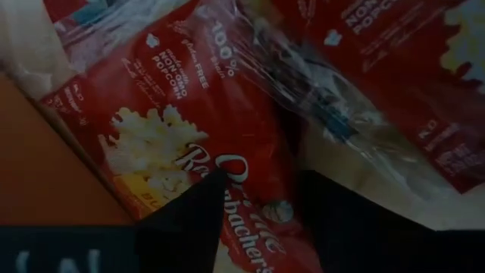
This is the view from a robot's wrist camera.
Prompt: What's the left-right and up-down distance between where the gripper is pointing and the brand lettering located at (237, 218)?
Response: Left 0.5 inches, down 0.6 inches.

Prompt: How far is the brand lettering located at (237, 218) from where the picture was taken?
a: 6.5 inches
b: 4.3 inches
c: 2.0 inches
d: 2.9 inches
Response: b

